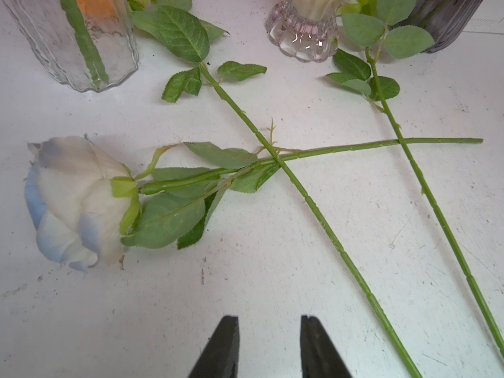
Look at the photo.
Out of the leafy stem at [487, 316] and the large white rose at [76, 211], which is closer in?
the large white rose
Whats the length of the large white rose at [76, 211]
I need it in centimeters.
7.7 cm
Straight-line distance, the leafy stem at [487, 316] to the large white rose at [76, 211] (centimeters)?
30.5 cm
